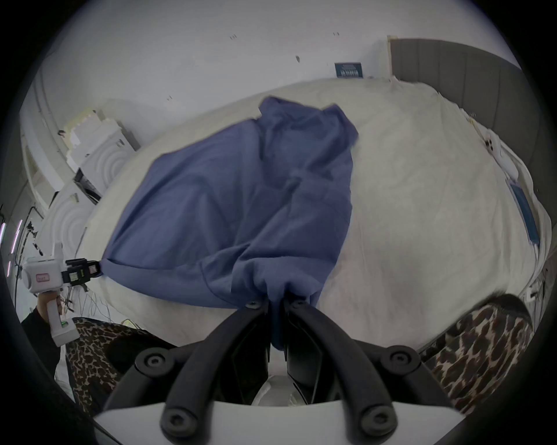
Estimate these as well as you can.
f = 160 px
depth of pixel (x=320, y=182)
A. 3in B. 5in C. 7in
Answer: C. 7in
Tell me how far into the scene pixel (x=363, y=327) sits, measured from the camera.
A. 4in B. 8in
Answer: A. 4in
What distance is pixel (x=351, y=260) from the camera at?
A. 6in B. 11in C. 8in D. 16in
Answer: A. 6in
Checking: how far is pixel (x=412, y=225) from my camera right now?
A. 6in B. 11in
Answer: A. 6in
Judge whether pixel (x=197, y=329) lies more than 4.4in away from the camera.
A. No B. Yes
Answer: B. Yes
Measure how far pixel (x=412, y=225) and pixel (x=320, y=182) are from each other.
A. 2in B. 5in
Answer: B. 5in
